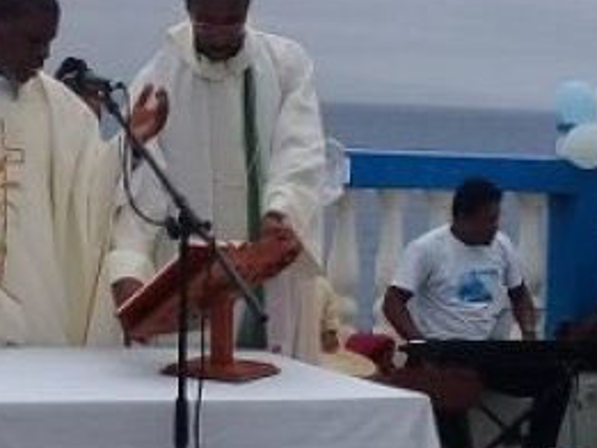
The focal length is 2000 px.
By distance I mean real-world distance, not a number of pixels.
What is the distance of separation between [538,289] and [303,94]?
161 inches

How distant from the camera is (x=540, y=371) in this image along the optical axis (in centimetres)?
919

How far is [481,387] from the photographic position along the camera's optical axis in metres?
8.92

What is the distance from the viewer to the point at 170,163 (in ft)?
20.7

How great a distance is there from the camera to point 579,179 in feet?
33.4

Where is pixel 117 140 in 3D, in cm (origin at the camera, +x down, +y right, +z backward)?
(-24, -52, -573)

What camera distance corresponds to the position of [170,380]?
489 cm

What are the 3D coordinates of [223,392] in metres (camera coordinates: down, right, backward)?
(0.40, -0.18, -4.80)

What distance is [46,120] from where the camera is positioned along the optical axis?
5.67 meters

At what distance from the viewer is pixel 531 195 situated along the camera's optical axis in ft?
33.3

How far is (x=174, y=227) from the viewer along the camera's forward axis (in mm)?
4414

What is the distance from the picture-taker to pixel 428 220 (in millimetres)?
9870

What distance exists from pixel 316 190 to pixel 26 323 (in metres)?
1.03

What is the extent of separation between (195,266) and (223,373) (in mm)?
367

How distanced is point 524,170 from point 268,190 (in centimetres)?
429

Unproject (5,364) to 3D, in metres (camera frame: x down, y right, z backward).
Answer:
(0.36, -0.74, -5.03)
